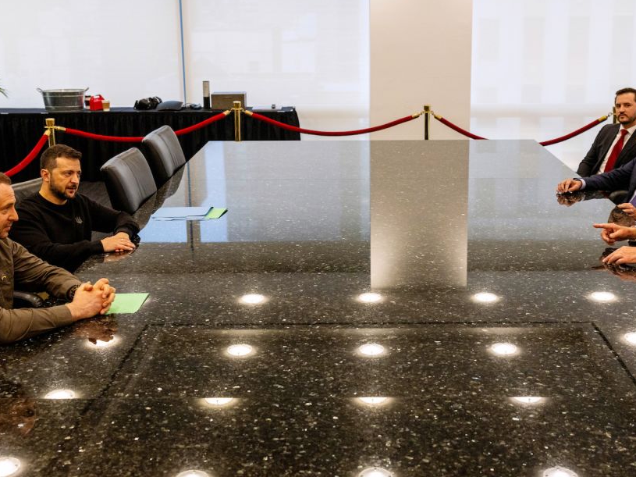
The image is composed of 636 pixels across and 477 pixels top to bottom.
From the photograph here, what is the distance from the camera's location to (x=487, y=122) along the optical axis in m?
8.43

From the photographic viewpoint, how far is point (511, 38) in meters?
8.20

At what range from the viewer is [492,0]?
8.13 meters

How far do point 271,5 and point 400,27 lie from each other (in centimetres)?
154

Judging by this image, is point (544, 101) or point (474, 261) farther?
point (544, 101)

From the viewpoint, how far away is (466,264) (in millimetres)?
2192

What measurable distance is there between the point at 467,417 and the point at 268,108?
6779 mm

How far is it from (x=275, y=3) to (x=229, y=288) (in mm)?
6740

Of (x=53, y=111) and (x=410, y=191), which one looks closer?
(x=410, y=191)

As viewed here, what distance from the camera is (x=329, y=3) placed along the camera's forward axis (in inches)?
324

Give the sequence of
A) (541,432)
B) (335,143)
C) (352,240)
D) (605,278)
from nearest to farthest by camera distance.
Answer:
(541,432), (605,278), (352,240), (335,143)

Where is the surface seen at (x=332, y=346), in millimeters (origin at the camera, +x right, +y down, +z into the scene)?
(29, 209, 1609)

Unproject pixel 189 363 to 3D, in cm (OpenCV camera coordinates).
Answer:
(-24, 23, 155)

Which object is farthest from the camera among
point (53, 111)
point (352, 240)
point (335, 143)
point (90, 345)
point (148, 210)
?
point (53, 111)

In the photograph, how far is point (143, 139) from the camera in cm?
442

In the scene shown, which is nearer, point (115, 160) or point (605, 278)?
point (605, 278)

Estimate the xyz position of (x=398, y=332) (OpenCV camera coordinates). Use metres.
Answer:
(0.16, 0.19, 1.67)

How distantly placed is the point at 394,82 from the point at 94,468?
6.71 m

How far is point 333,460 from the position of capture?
3.88 ft

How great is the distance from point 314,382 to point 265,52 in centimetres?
728

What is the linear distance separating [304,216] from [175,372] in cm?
143

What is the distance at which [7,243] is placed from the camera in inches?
93.5

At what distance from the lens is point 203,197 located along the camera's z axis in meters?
3.27
